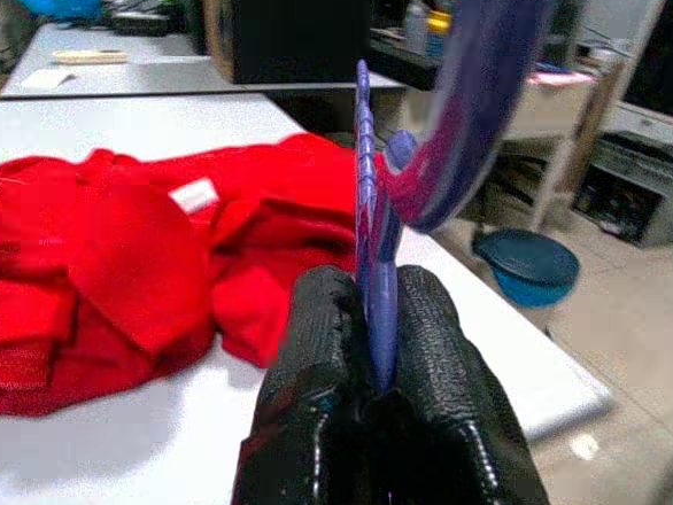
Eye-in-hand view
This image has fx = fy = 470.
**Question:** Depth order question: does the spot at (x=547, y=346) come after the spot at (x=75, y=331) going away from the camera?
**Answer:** yep

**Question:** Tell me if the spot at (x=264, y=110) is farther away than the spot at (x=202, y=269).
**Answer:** yep

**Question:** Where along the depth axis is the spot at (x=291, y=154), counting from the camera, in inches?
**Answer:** Seen from the camera, the spot at (x=291, y=154) lies at a depth of 19.4 inches.

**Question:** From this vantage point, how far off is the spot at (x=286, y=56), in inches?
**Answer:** Measured from the camera, the spot at (x=286, y=56) is 34.4 inches away.

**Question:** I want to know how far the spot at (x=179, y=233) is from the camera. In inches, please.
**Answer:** The spot at (x=179, y=233) lies at roughly 9.7 inches from the camera.

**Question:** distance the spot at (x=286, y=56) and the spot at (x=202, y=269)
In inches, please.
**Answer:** The vector from the spot at (x=286, y=56) to the spot at (x=202, y=269) has a length of 28.6 inches.

